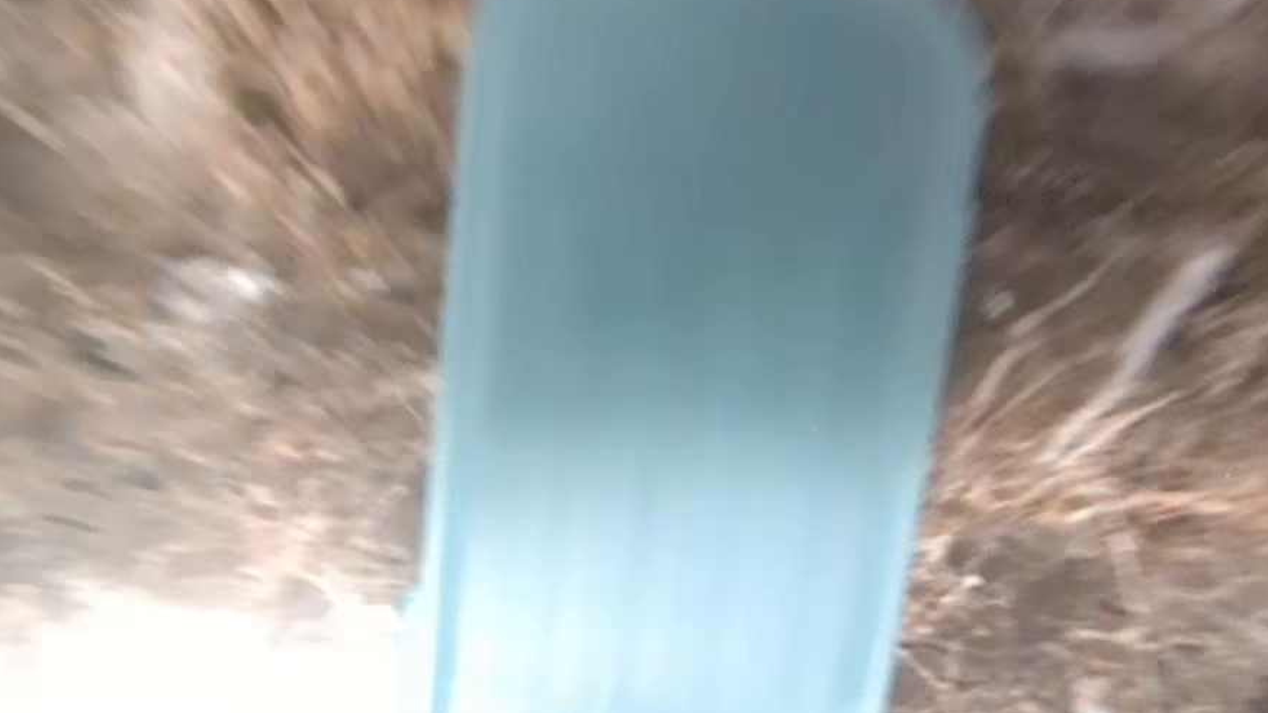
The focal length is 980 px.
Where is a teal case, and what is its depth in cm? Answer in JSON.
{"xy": [718, 87], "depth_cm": 14.9}
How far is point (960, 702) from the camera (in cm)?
17.3
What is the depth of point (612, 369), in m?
0.149
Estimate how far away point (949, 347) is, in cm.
16.2
